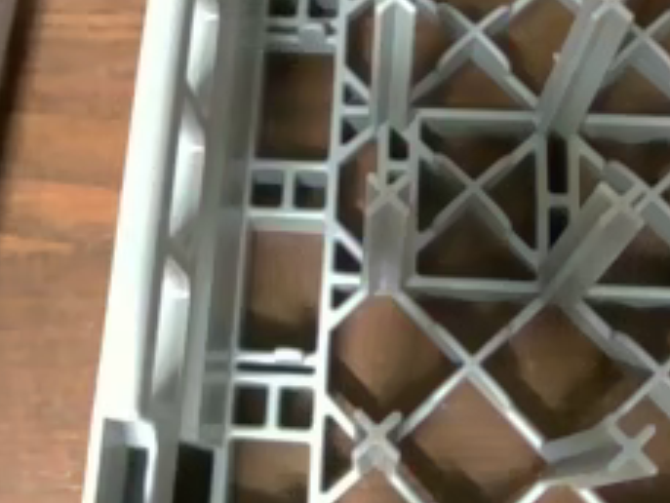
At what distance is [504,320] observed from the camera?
0.291 meters

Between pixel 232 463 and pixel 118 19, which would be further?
pixel 118 19

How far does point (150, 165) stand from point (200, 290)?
4.8cm

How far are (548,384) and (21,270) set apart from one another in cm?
17.1

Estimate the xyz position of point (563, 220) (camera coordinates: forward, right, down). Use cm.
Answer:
(29.4, 7.0, -1.0)

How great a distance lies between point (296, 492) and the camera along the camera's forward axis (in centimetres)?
28.2

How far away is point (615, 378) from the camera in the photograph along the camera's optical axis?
291mm

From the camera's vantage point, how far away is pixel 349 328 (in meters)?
0.297

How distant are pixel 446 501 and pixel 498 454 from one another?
0.068 feet

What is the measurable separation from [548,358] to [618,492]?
43 mm

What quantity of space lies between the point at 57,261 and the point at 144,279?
0.117 meters

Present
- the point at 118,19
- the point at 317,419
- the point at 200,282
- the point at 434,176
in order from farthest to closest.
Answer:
the point at 118,19
the point at 434,176
the point at 317,419
the point at 200,282

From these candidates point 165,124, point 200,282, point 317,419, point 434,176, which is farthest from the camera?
point 434,176

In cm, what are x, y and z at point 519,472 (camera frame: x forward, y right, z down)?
(28.6, 5.4, 6.5)

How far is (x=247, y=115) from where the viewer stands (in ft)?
0.969

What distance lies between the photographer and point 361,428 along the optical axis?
279mm

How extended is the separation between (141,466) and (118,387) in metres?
0.023

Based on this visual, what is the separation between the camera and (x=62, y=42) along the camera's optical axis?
33.1cm

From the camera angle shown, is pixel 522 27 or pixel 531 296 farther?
pixel 522 27

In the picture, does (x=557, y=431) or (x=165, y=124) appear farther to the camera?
(x=557, y=431)

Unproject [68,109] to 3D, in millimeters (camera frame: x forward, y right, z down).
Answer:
(324, -92, -49)

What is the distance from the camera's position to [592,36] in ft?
0.771

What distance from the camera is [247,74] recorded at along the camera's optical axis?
29.3cm
